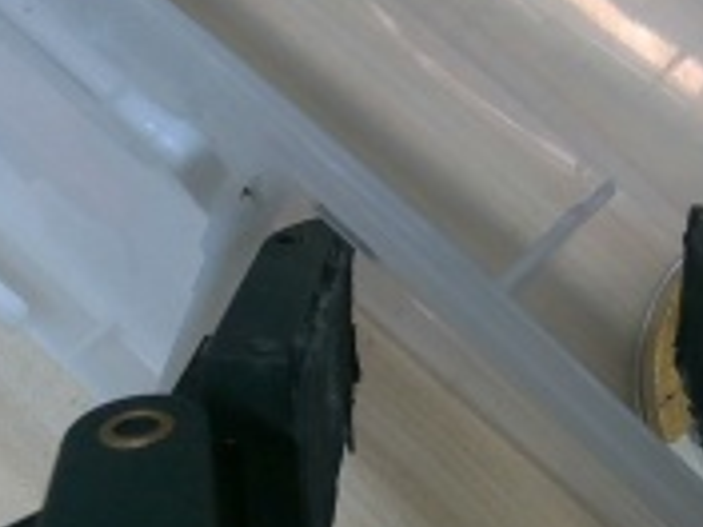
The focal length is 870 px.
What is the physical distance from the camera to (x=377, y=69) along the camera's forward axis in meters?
0.19

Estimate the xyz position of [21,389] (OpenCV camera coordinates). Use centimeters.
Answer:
(-6.5, 2.5, 18.2)

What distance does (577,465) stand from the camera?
0.553ft

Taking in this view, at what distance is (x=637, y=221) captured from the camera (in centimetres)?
17.7

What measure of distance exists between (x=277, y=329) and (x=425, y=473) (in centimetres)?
10.2

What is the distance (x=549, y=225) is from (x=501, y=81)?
0.03 metres

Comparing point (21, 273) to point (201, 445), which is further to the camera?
point (21, 273)

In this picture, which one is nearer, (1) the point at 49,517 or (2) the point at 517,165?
(1) the point at 49,517

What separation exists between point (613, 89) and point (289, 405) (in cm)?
13.6

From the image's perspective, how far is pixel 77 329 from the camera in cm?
18.3

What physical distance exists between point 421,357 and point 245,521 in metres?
0.10

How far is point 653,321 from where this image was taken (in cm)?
16.4

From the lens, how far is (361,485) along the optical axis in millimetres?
172

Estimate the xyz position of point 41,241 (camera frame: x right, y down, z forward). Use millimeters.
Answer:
(-61, -5, 182)

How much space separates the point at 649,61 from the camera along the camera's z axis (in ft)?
0.60

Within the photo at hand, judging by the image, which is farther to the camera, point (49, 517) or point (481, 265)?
point (481, 265)

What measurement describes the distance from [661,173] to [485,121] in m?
0.04

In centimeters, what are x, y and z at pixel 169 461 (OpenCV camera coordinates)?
(-1.3, 1.5, 6.7)

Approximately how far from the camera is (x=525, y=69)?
18.6cm

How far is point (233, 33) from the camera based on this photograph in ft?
0.63
